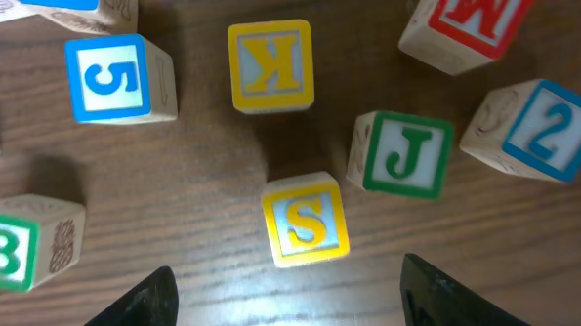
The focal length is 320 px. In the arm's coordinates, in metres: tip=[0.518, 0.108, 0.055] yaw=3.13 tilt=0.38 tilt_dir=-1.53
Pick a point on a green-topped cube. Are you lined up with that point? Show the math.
Green-topped cube: pixel (401, 146)
Where the gripper would land: (281, 261)
Gap right in the image ≈ 0.044 m
Gap up in the image ≈ 0.045 m
Image right, in the arm's axes = (cos(yaw), sin(yaw)) = (cos(3.13), sin(3.13)) = (-1.000, 0.012)
Image up, in the arm's axes = (-sin(yaw), cos(yaw)) = (-0.012, -1.000)
Move = gap right × image right + gap up × image up = 0.044 × (-1.000, 0.012) + 0.045 × (-0.012, -1.000) = (-0.045, -0.044) m
Goal = tip + move = (0.518, 0.108) + (-0.045, -0.044) = (0.473, 0.064) m
Distance to move = √((-0.045)² + (-0.044)²) = 0.063 m
Lined up (within 0.02 m)? 0.063 ≥ 0.02, so no
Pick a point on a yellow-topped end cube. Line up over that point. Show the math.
Yellow-topped end cube: pixel (270, 58)
Where the gripper would land: (281, 261)
Gap right in the image ≈ -0.004 m
Gap up in the image ≈ 0.076 m
Image right, in the arm's axes = (cos(yaw), sin(yaw)) = (cos(3.13), sin(3.13)) = (-1.000, 0.012)
Image up, in the arm's axes = (-sin(yaw), cos(yaw)) = (-0.012, -1.000)
Move = gap right × image right + gap up × image up = -0.004 × (-1.000, 0.012) + 0.076 × (-0.012, -1.000) = (0.003, -0.076) m
Goal = tip + move = (0.518, 0.108) + (0.003, -0.076) = (0.521, 0.032) m
Distance to move = √(0.003² + (-0.076)²) = 0.076 m
Lined up to begin with (within 0.02 m)? 0.076 ≥ 0.02, so no
